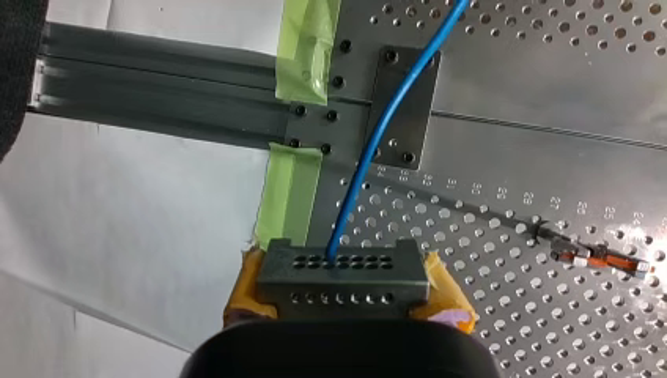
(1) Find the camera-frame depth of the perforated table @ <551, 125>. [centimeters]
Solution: 37.5 cm.
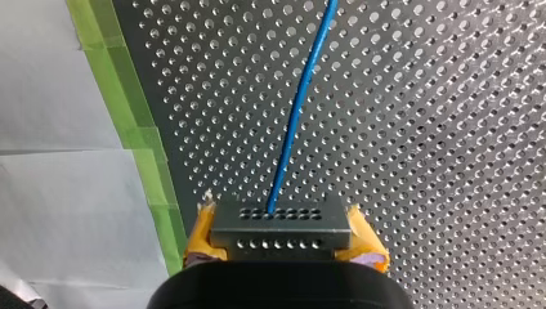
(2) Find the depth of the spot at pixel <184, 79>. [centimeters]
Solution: 42.0 cm.
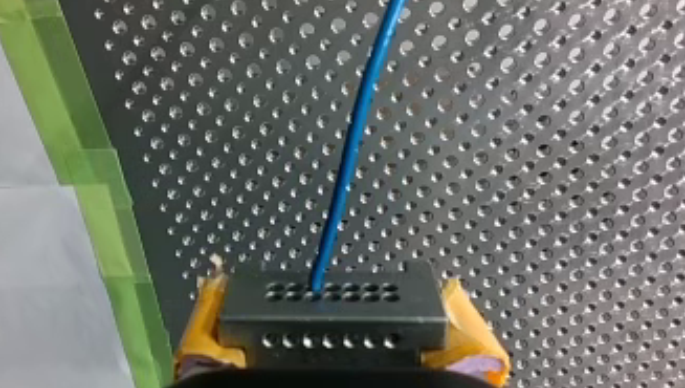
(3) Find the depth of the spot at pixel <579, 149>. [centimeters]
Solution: 42.1 cm.
